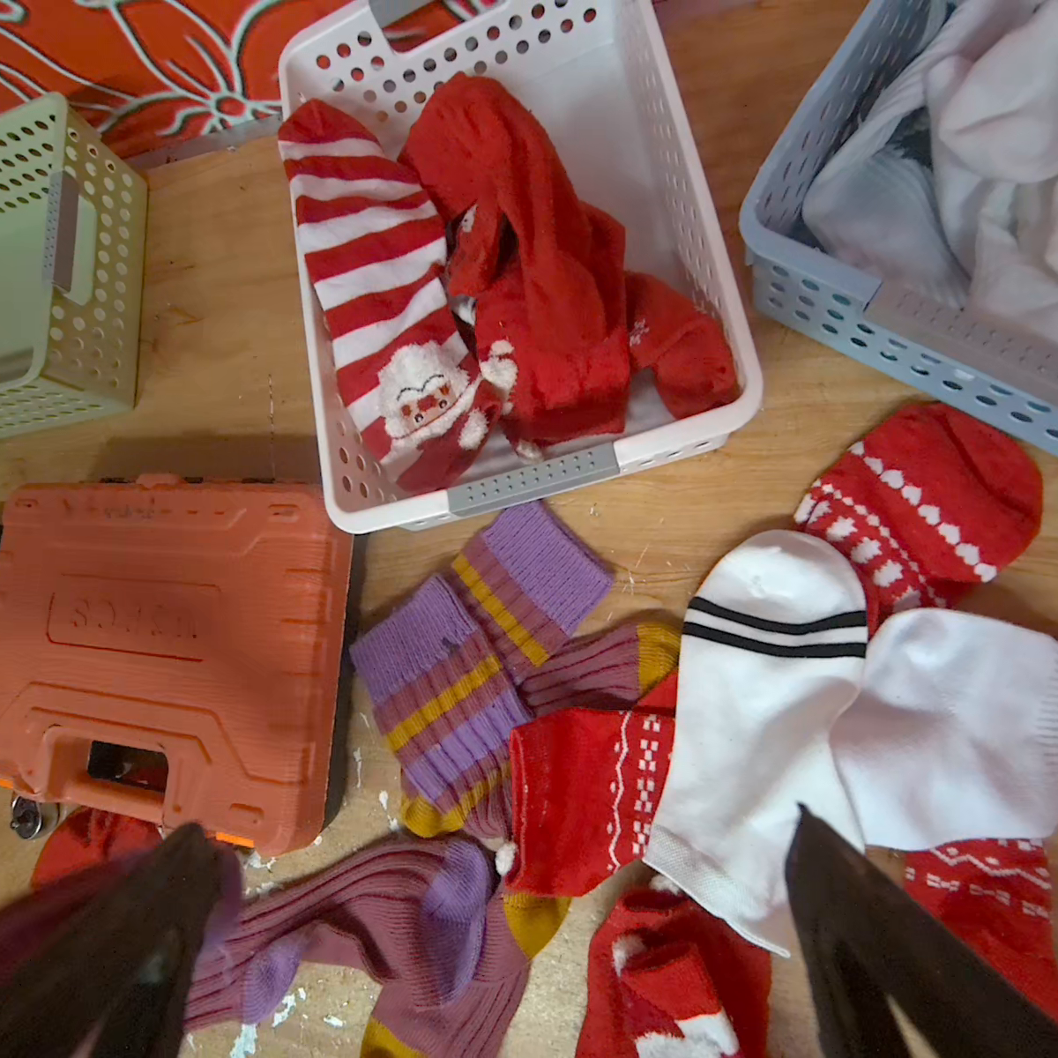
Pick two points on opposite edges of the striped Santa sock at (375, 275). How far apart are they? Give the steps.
Real span: about 21.8 cm
Edges: (295, 111), (468, 466)
Span in the image = sqrt((468 - 295)^2 + (466 - 111)^2) = 395 px
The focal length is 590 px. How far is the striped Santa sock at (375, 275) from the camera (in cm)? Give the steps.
Distance from the camera = focal length * real span / span in the image = 590 * 21.8 / 395 = 32.6 cm
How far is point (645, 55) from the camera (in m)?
0.30
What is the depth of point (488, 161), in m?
0.25
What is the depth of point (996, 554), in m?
0.27
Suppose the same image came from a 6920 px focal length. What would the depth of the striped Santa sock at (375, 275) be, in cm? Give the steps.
Distance from the camera = focal length * real span / span in the image = 6920 * 21.8 / 395 = 381.9 cm
